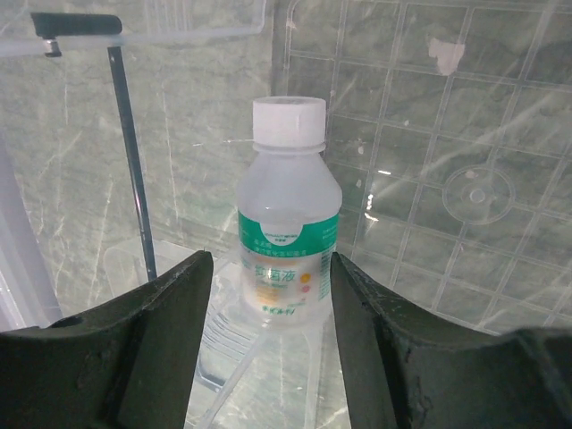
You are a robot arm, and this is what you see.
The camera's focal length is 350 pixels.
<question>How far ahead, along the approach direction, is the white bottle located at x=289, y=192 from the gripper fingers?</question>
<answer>0.8 centimetres</answer>
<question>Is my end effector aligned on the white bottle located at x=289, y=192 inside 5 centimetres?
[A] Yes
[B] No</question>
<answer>[A]</answer>
